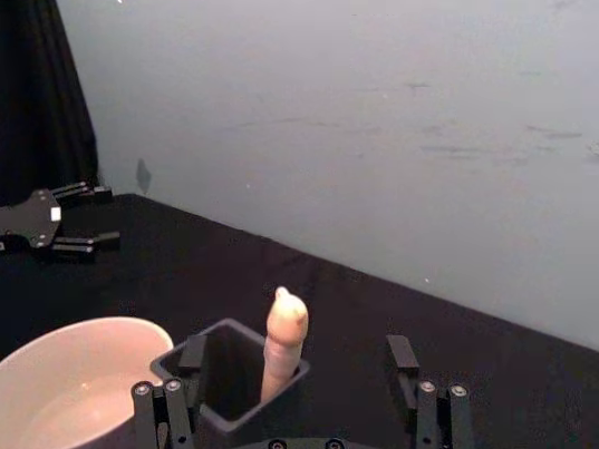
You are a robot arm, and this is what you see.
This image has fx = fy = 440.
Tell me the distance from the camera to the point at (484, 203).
0.422m.

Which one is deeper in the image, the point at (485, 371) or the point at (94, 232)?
The point at (94, 232).

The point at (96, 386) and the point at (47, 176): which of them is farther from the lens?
The point at (47, 176).

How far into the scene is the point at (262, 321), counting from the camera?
0.460m.

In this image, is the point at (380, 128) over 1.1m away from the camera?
No.

